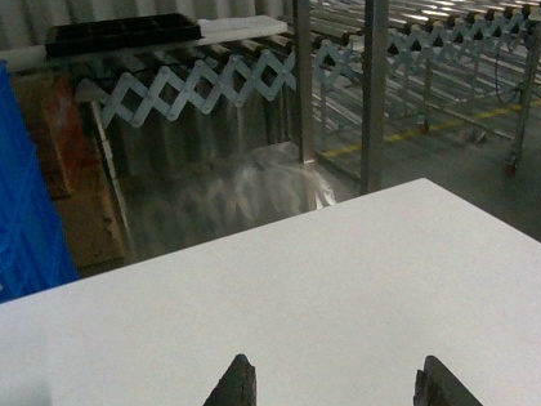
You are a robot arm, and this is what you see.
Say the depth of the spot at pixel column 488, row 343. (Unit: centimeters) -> roughly 52.8 cm
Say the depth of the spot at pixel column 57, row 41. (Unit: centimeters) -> roughly 160.6 cm
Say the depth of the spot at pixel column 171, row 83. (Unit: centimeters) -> roughly 158.4 cm
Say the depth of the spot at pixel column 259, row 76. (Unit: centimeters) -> roughly 168.6 cm
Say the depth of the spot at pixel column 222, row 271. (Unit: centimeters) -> roughly 68.4 cm
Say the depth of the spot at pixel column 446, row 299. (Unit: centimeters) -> roughly 59.6 cm
